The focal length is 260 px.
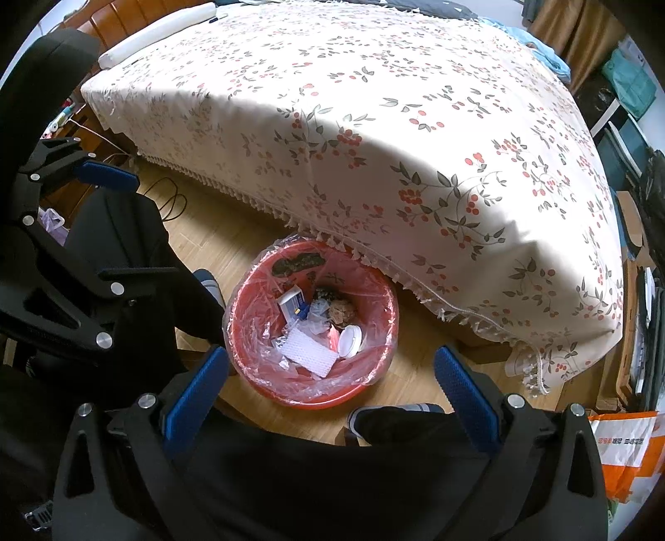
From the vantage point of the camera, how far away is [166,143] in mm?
500

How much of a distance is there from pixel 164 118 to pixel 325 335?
25.94 inches

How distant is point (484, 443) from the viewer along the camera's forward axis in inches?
2.34

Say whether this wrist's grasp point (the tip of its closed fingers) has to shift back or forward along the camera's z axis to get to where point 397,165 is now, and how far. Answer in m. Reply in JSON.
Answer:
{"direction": "forward", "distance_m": 0.115}

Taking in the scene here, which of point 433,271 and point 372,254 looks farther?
point 372,254

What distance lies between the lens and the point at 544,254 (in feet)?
0.665

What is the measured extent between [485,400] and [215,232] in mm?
903

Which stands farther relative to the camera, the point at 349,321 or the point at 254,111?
the point at 349,321

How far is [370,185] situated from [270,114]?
0.159 metres

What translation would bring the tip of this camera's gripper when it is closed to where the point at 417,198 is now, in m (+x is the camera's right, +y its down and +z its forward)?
(0.096, -0.122, 0.132)

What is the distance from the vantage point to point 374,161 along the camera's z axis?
0.258 meters

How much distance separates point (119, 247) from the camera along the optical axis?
0.226 m

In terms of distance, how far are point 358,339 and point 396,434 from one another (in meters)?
0.261

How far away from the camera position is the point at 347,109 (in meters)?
0.249

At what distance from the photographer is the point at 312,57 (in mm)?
312

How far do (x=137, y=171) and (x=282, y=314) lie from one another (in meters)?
1.121

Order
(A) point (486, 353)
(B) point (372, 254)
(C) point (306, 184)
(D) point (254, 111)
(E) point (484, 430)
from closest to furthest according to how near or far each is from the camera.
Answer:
(E) point (484, 430) → (D) point (254, 111) → (C) point (306, 184) → (B) point (372, 254) → (A) point (486, 353)

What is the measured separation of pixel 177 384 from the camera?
7.6 centimetres

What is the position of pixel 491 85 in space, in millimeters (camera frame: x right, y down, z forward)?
(307, -360, 305)

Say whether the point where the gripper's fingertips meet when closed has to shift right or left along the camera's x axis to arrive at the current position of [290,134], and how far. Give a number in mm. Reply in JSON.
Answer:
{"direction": "left", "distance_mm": 50}

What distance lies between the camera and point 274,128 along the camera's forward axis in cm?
29.0

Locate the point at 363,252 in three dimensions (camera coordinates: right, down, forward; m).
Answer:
(0.059, -0.041, 0.436)

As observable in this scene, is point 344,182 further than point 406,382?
No

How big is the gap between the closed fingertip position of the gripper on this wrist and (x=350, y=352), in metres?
0.494

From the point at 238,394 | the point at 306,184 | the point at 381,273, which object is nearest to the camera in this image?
the point at 306,184

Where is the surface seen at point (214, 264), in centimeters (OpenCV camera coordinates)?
(-37.6, -4.0, 78.6)

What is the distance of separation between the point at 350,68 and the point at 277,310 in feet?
1.700
